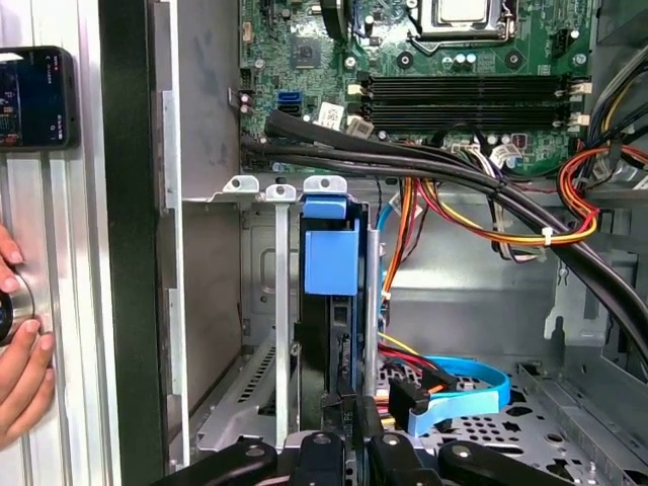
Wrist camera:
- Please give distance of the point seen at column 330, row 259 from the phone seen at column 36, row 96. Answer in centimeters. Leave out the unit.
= 30.8
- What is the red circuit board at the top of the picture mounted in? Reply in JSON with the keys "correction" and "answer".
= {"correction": "the circuit board is green, not red", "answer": "an open metal computer case"}
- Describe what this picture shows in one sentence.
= An open metal computer case is seen from above, with a green circuit board, bundled cables and blue parts inside, while a person's fingers and a phone are visible at the left.
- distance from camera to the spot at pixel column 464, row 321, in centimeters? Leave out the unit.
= 31.9
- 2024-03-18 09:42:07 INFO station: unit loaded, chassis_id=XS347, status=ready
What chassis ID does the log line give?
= XS347
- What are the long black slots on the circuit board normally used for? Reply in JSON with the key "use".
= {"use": "holding a computer's memory modules"}
